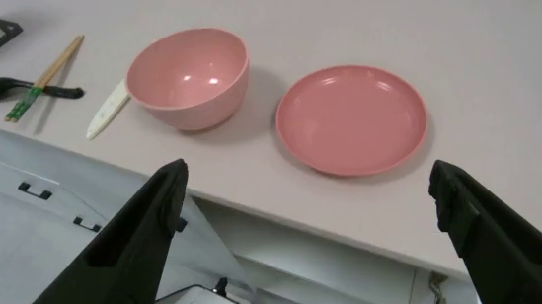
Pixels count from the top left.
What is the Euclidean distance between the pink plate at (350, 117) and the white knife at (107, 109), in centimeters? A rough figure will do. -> 33 cm.
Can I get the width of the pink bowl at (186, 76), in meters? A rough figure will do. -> 0.15 m.
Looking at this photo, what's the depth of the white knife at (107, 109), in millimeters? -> 441 mm.
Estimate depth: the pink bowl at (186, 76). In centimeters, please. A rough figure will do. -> 43 cm.
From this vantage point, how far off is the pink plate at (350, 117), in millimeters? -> 388 mm.
